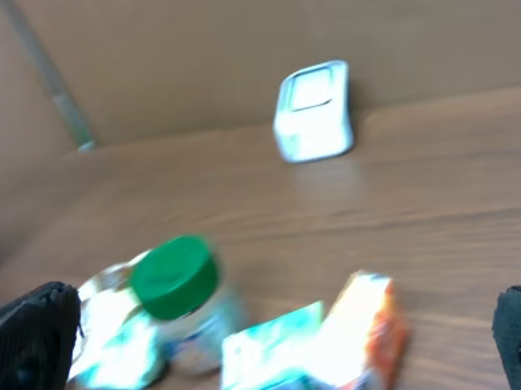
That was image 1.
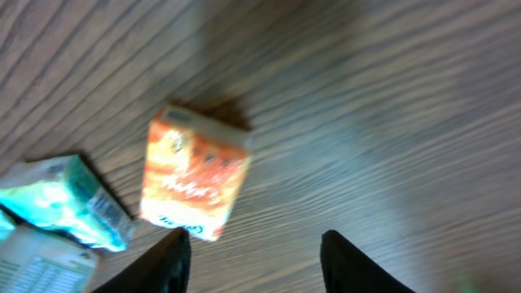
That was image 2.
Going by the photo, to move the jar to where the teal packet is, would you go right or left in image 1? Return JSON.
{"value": "right"}
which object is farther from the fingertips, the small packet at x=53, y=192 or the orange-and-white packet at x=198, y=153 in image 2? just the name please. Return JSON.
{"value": "small packet"}
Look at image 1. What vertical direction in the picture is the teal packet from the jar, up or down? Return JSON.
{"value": "down"}
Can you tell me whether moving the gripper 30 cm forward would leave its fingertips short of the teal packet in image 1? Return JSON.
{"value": false}
